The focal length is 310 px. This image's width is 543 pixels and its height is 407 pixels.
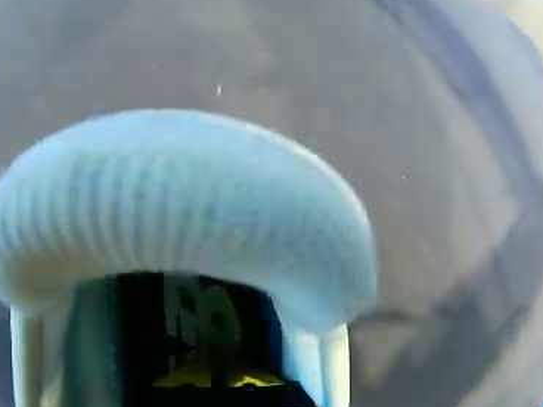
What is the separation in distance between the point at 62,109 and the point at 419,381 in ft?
0.865

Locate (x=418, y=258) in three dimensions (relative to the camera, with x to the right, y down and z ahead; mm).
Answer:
(92, 32, 177)

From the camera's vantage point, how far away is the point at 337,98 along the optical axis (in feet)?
0.573

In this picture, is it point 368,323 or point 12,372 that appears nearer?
point 12,372

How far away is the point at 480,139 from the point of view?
227mm

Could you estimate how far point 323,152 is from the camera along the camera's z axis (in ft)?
0.540

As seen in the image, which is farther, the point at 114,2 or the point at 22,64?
the point at 114,2

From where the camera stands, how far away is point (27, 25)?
4.72 inches

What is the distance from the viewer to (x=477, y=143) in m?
0.224

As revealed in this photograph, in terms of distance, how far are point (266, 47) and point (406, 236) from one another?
0.136 metres

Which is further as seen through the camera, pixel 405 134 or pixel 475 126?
pixel 475 126

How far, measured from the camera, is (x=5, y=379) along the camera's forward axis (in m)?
0.090

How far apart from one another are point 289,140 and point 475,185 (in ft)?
0.543

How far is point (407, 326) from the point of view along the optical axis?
168 mm

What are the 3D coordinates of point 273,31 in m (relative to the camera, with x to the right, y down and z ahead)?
(0.005, -0.104, 0.169)

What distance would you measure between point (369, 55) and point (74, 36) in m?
0.185

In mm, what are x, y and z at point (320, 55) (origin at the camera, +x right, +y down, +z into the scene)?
(33, -92, 177)

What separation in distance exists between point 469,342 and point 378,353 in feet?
0.333

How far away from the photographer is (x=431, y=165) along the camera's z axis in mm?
194

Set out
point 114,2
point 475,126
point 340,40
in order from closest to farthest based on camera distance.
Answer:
point 114,2 < point 340,40 < point 475,126

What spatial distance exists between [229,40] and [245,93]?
0.119 feet

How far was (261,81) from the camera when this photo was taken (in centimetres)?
16.0

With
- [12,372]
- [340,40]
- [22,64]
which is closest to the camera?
[12,372]
